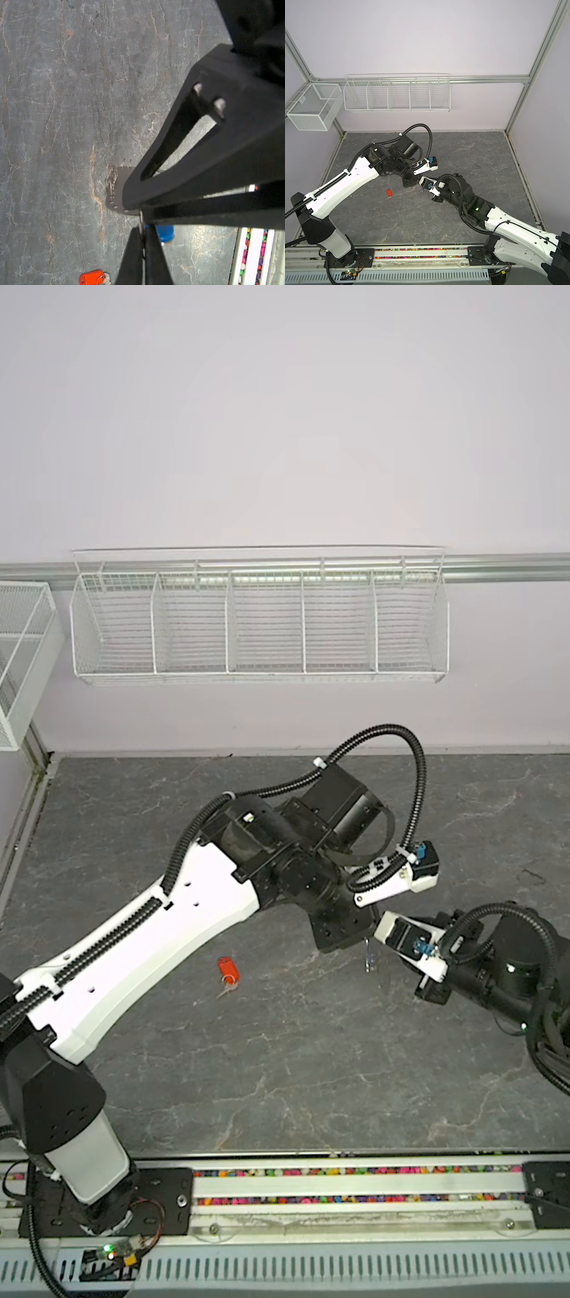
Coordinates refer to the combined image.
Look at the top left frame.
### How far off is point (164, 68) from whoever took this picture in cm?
33.8 cm.

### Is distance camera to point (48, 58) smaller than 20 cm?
No.

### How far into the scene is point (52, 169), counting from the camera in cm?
33.4 cm.

